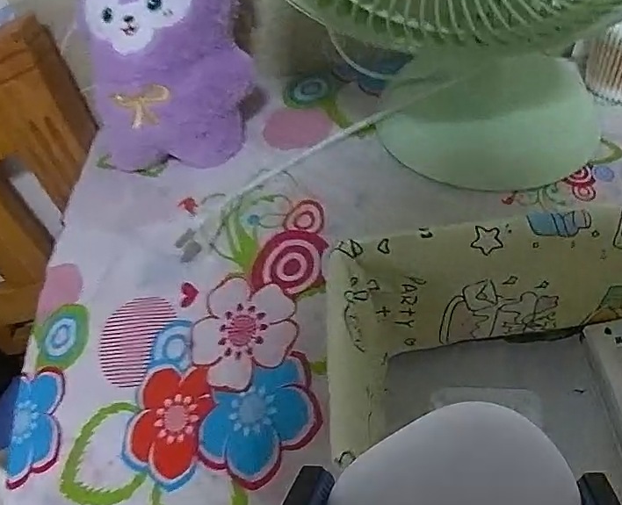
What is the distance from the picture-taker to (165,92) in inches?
14.53

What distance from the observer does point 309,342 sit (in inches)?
11.98

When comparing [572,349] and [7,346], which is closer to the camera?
[572,349]

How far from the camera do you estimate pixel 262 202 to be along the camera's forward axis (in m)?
0.382

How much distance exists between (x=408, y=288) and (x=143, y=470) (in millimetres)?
181

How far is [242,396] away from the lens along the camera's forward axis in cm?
29.3

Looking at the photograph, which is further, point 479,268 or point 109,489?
point 109,489

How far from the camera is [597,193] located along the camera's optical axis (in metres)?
0.330

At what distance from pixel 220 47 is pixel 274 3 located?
0.084m

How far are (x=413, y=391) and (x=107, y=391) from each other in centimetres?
19.0

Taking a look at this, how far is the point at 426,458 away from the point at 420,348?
0.168 meters

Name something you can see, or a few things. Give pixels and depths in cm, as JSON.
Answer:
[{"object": "purple plush toy", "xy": [162, 34], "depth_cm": 34.6}, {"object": "fabric storage box", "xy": [513, 263], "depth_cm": 21.5}]

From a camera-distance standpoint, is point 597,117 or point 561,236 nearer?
point 561,236

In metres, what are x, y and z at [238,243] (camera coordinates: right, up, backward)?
(-0.049, 0.007, -0.363)

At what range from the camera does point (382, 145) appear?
396 millimetres

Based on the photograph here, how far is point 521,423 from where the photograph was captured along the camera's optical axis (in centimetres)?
10.0

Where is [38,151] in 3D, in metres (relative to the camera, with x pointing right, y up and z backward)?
(-0.268, 0.104, -0.471)

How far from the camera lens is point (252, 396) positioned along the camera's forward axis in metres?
0.292
